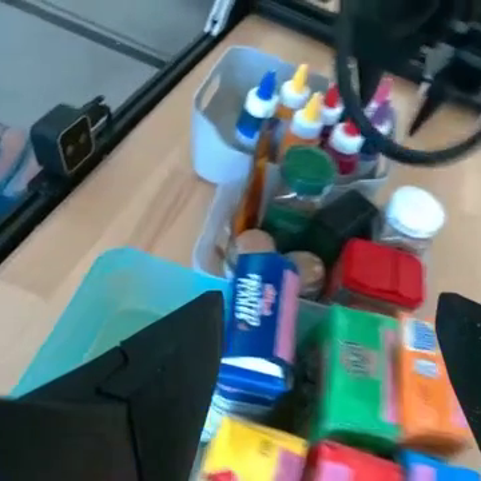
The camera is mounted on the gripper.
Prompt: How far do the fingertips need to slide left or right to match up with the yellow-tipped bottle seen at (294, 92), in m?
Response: left: 0.012 meters

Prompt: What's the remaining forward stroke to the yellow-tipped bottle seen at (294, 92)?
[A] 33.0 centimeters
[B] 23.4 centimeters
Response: A

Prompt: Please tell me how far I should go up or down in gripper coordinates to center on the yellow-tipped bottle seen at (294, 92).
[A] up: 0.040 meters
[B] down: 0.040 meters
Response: A

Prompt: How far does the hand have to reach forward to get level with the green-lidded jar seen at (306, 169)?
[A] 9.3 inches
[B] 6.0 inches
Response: A

